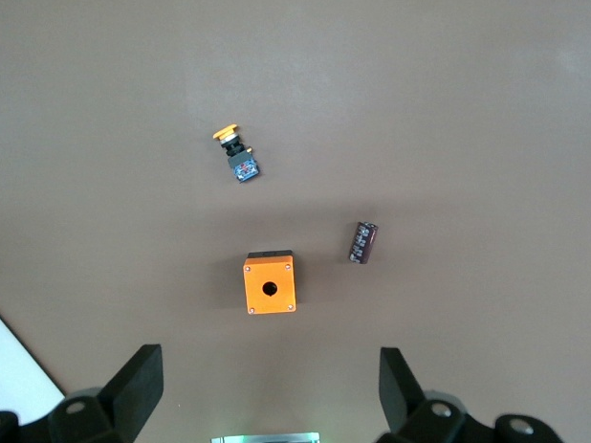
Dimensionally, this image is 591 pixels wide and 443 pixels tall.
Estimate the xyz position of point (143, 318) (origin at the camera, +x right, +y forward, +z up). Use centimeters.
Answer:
(-25.2, 61.6, -16.1)

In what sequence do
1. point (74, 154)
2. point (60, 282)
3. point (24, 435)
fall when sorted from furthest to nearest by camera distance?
1. point (60, 282)
2. point (74, 154)
3. point (24, 435)

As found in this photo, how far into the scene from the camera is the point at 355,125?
54.9cm

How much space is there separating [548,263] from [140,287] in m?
0.671

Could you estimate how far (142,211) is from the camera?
0.576 m

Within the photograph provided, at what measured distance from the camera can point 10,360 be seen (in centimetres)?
61.2

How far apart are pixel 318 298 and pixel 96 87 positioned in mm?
464

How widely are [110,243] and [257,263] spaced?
0.801ft

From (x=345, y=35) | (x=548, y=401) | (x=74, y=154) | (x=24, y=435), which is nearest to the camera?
(x=24, y=435)

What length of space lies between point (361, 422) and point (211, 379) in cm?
28.1

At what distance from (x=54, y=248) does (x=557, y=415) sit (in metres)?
0.917

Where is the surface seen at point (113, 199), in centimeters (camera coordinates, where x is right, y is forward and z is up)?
(-28.1, 57.2, 3.4)

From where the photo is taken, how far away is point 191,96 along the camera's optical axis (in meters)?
0.538

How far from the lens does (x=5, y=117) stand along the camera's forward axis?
0.544 metres

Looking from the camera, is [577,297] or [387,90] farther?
[577,297]

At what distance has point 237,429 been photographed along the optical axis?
0.666m

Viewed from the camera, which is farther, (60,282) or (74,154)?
(60,282)

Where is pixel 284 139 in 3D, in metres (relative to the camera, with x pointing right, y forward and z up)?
(-0.016, 0.553, 0.123)

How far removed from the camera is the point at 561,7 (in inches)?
20.24

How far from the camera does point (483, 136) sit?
0.553 metres

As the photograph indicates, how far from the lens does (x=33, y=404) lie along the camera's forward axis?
2.063 ft

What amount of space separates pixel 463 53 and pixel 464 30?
0.031 metres

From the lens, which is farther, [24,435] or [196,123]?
[196,123]
